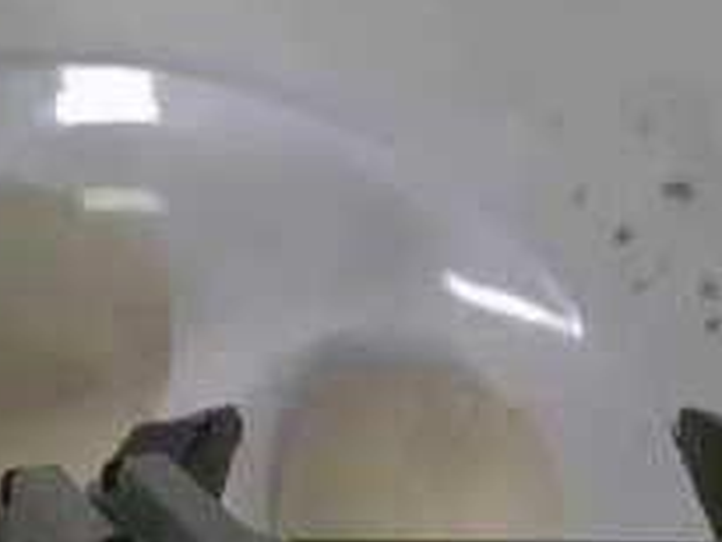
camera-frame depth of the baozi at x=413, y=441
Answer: It's roughly 33.3 centimeters from the lens.
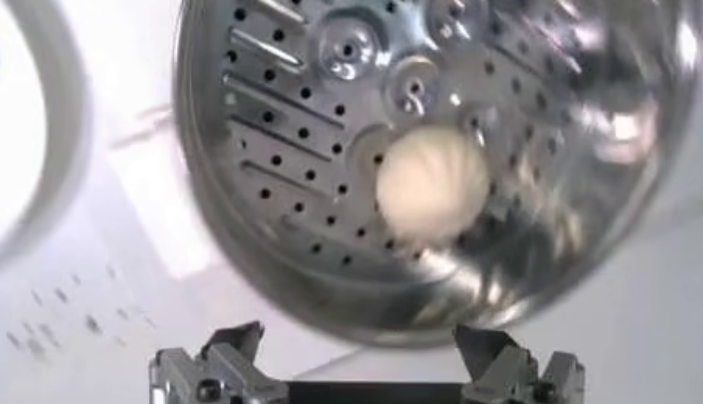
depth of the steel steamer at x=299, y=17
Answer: It's roughly 31.4 centimeters from the lens.
